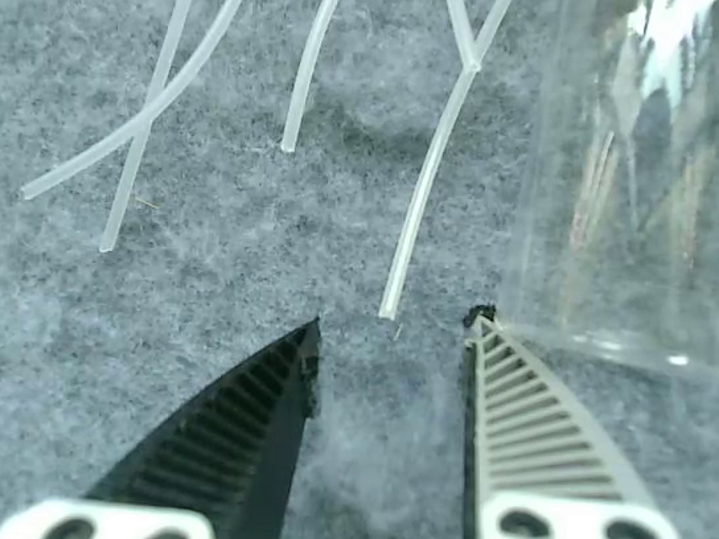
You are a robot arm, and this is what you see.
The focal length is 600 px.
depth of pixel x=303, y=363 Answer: ~11.8 centimeters
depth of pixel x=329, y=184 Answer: ~13.7 centimeters
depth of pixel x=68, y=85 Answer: ~14.6 centimeters
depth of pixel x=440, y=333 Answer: ~13.4 centimeters
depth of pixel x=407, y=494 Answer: ~13.4 centimeters
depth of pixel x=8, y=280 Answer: ~14.7 centimeters
